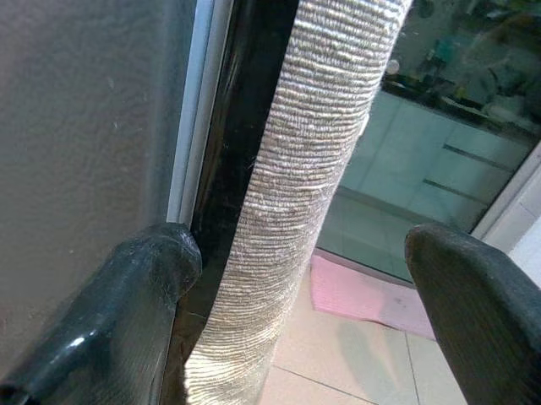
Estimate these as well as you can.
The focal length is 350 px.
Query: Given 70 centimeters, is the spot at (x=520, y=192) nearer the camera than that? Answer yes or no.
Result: no
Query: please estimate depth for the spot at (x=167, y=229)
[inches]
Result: The camera is 3.5 inches from the spot at (x=167, y=229).
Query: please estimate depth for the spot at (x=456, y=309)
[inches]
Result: 3.0 inches, roughly.
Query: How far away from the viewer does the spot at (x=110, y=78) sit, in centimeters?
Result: 8.6 centimeters from the camera.
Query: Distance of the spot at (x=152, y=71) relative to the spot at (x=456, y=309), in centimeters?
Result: Close to 9.1 centimeters.
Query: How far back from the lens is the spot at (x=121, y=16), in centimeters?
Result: Looks like 8.0 centimeters.
